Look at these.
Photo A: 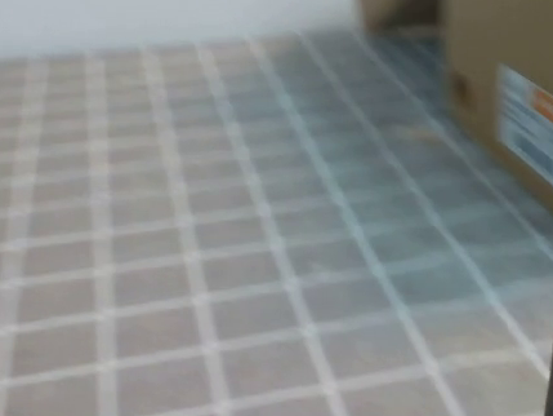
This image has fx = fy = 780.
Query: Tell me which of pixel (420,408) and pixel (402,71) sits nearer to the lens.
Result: pixel (420,408)
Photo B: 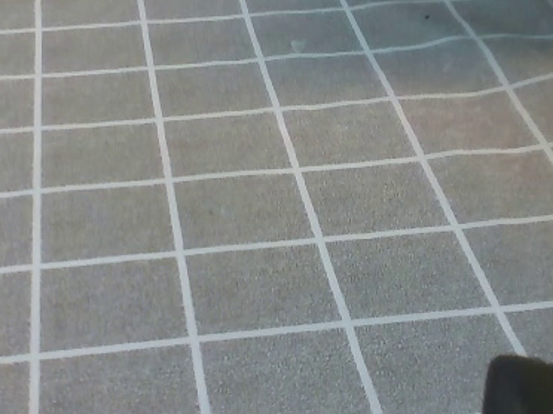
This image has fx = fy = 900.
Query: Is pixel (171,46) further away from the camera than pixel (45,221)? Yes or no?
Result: yes
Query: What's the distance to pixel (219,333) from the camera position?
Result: about 10.8 inches
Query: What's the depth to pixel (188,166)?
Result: about 13.3 inches
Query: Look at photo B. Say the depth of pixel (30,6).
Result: about 16.6 inches
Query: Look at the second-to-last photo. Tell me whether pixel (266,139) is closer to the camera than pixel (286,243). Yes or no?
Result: no
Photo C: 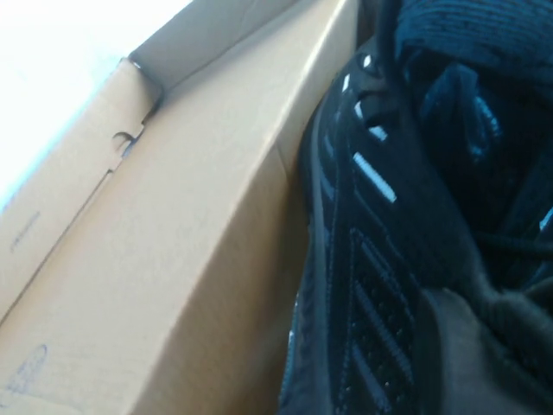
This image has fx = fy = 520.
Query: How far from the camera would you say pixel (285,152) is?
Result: about 8.8 inches
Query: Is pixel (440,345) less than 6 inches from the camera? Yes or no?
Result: yes
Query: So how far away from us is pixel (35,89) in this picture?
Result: about 13.2 inches
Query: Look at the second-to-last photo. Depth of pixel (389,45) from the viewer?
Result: about 16.0 inches
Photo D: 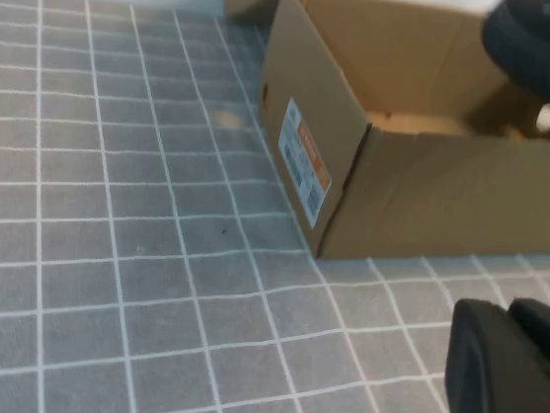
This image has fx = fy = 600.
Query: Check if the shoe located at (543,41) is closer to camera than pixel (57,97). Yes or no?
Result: yes
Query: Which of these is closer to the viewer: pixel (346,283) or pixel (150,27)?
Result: pixel (346,283)
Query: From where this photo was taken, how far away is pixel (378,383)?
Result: about 15.1 inches
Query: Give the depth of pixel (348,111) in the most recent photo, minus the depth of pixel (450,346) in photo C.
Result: 12.4 inches
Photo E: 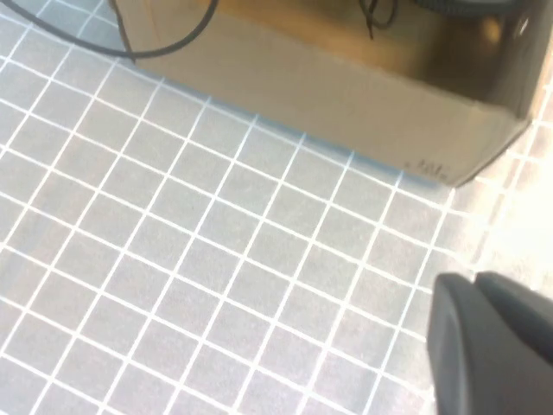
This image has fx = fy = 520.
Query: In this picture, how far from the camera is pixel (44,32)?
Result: about 19.9 inches
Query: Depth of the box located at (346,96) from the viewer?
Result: about 15.2 inches
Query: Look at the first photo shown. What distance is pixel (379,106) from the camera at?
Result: about 23.4 inches
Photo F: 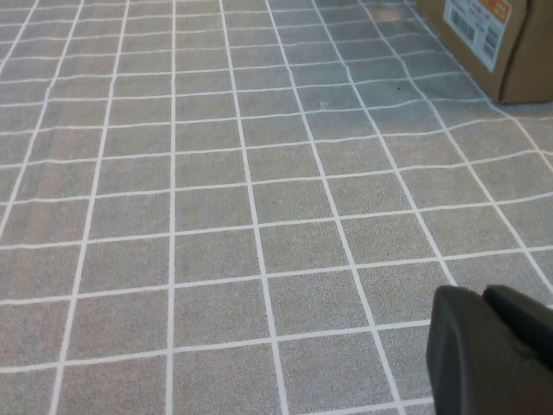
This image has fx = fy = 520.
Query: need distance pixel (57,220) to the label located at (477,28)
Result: about 13.2 inches
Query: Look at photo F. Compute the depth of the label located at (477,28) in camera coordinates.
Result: about 16.1 inches
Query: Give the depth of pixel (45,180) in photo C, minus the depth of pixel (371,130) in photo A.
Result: -9.4 inches
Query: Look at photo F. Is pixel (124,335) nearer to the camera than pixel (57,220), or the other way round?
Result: pixel (124,335)
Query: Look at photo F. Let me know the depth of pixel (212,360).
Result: about 9.4 inches
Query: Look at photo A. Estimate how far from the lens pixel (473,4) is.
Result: about 19.3 inches
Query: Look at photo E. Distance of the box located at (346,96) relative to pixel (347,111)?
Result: about 0.9 inches
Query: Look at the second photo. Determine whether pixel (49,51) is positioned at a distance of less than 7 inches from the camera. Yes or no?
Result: no
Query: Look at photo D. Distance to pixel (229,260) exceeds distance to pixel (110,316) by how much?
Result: about 2.2 inches
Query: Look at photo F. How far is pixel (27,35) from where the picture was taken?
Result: about 19.2 inches
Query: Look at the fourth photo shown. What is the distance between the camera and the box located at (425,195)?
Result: about 16.3 inches
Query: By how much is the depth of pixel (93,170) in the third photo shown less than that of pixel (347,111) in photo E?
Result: 2.4 inches
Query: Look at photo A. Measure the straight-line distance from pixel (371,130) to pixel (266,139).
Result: about 3.0 inches
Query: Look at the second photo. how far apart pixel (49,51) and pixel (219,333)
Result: about 7.1 inches
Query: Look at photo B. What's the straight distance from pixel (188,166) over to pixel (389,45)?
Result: about 4.8 inches
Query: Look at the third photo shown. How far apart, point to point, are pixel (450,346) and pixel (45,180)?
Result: about 11.6 inches
